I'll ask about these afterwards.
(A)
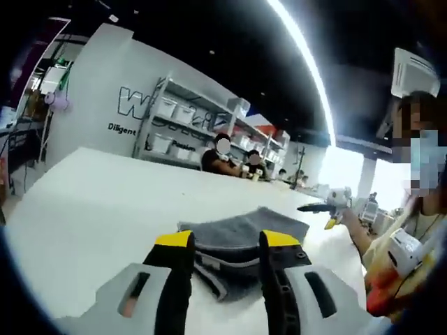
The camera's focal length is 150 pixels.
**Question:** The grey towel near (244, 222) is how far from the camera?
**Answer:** About 0.32 meters

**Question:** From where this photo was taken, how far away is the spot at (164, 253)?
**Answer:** About 0.07 meters

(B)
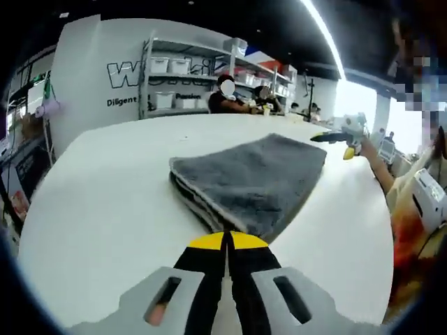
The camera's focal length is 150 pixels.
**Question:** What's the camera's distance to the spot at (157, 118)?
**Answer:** About 0.85 meters

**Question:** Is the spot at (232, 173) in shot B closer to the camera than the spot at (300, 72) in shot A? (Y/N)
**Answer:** Y

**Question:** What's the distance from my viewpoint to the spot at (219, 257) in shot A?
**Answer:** About 0.16 meters

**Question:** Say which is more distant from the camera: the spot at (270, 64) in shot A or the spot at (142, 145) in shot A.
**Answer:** The spot at (270, 64) in shot A

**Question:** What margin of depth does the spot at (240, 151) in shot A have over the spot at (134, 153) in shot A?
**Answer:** About 1.94 meters

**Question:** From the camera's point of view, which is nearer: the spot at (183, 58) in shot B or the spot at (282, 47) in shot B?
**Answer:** The spot at (183, 58) in shot B

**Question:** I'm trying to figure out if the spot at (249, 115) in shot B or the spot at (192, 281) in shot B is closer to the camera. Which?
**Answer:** The spot at (192, 281) in shot B

